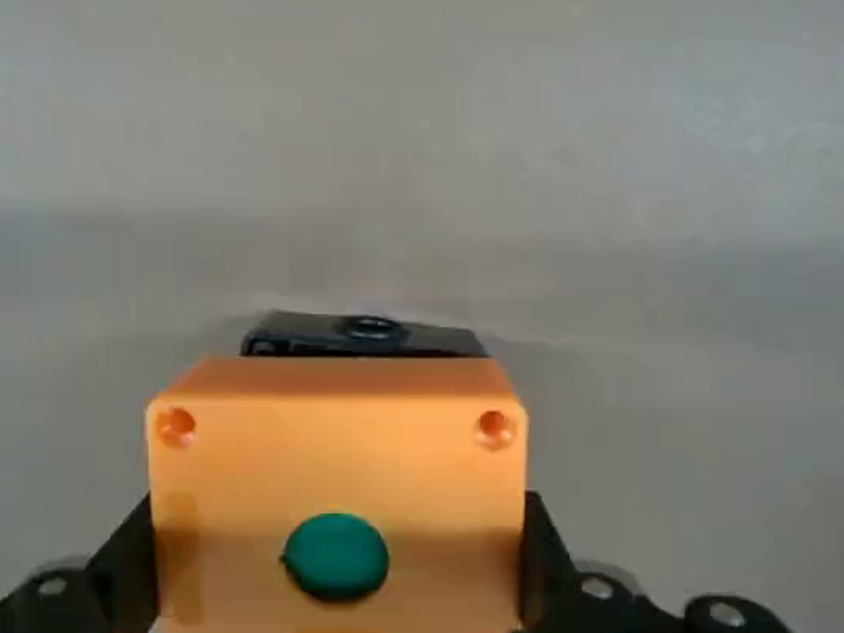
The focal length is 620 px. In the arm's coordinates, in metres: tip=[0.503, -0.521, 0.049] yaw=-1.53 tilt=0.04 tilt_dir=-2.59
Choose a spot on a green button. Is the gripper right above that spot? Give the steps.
Green button: at (334, 557)
Where the gripper would land: (348, 505)
Gap right in the picture: about -0.001 m
Gap up in the picture: about 0.005 m, after correcting for the viewing angle (in raw pixels, the point is below the landing spot)
Picture right, in the arm's axes = (cos(yaw), sin(yaw)) = (cos(-1.53), sin(-1.53)) = (0.041, -0.999)
Picture up, in the arm's axes = (-sin(yaw), cos(yaw)) = (0.999, 0.041)
Move = gap right * picture right + gap up * picture up = -0.001 * (0.041, -0.999) + 0.005 * (0.999, 0.041) = (0.005, 0.001) m
New position = tip + move = (0.503, -0.521) + (0.005, 0.001) = (0.508, -0.520) m
Distance to move = sqrt(0.005^2 + 0.001^2) = 0.005 m
Lined up (within 0.02 m)? 0.005 < 0.02, so yes
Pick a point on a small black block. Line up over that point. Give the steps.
Small black block: at (364, 335)
Where the gripper would land: (348, 505)
Gap right in the picture: about 0.003 m
Gap up in the picture: about 0.036 m
Picture right, in the arm's axes = (cos(yaw), sin(yaw)) = (cos(-1.53), sin(-1.53)) = (0.041, -0.999)
Picture up, in the arm's axes = (-sin(yaw), cos(yaw)) = (0.999, 0.041)
Move = gap right * picture right + gap up * picture up = 0.003 * (0.041, -0.999) + 0.036 * (0.999, 0.041) = (0.036, -0.002) m
New position = tip + move = (0.503, -0.521) + (0.036, -0.002) = (0.539, -0.523) m
Distance to move = sqrt(0.036^2 + (-0.002)^2) = 0.036 m
Lined up to begin with (within 0.02 m)? 0.036 >= 0.02, so no
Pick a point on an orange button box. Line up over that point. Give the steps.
Orange button box: at (334, 448)
Where the gripper would land: (348, 505)
Gap right in the picture: about -0.001 m
Gap up in the picture: about 0.027 m
Picture right, in the arm's axes = (cos(yaw), sin(yaw)) = (cos(-1.53), sin(-1.53)) = (0.041, -0.999)
Picture up, in the arm's axes = (-sin(yaw), cos(yaw)) = (0.999, 0.041)
Move = gap right * picture right + gap up * picture up = -0.001 * (0.041, -0.999) + 0.027 * (0.999, 0.041) = (0.027, 0.002) m
New position = tip + move = (0.503, -0.521) + (0.027, 0.002) = (0.530, -0.519) m
Distance to move = sqrt(0.027^2 + 0.002^2) = 0.027 m
Lined up to begin with (within 0.02 m)? 0.027 >= 0.02, so no
